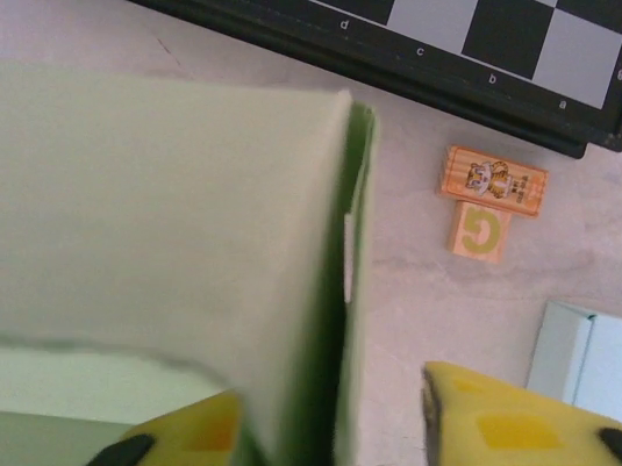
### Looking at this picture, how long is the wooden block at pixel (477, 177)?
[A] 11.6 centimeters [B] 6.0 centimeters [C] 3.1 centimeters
B

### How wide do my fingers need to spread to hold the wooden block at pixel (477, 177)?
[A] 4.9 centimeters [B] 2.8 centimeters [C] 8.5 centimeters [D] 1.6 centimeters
B

